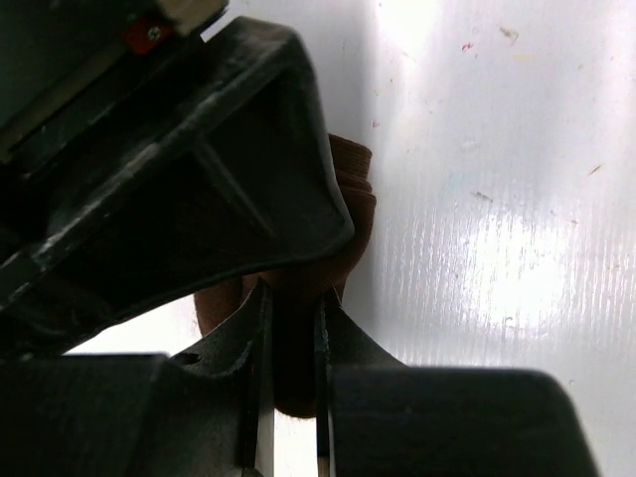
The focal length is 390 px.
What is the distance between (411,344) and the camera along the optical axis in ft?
0.533

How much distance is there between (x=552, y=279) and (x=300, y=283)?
0.322 feet

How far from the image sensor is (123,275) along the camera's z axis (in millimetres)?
80

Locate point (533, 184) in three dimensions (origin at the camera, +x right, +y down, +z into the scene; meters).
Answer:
(0.081, -0.021, 0.144)

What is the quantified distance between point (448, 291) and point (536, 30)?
0.331 feet

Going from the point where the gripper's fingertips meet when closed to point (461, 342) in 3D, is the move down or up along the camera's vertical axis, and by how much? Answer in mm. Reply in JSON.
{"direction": "down", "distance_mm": 24}

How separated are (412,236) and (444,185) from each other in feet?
0.076

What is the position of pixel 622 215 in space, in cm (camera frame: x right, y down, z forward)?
(11.1, -0.9, 14.0)

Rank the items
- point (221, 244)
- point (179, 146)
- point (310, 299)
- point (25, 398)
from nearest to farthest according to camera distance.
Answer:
point (25, 398)
point (179, 146)
point (221, 244)
point (310, 299)

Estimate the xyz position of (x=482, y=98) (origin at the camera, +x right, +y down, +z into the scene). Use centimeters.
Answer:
(6.2, -5.3, 14.4)

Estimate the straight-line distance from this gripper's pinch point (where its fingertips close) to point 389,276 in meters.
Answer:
0.038

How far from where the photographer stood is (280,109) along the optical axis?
78 millimetres

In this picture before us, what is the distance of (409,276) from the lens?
159 mm

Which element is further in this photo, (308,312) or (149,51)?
(308,312)

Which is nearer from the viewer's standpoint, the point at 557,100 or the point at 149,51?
the point at 149,51

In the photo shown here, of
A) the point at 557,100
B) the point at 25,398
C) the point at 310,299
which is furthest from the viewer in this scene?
the point at 557,100

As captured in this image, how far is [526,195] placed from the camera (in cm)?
14.5

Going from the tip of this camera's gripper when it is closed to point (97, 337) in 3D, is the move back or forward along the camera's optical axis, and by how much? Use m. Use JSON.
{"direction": "forward", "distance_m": 0.047}

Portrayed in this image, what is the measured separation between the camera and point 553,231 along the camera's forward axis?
0.145 m

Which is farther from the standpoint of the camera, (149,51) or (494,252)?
(494,252)

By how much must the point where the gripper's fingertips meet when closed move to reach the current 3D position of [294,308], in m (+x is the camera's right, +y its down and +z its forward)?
(0.000, 0.002, -0.037)

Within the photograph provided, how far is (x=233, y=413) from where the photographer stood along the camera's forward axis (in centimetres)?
5.1

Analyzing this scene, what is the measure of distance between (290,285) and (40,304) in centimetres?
7.0

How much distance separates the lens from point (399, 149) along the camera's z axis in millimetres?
153

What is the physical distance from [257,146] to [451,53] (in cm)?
10.1

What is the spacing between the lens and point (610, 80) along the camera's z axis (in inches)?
5.31

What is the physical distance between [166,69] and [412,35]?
0.371 feet
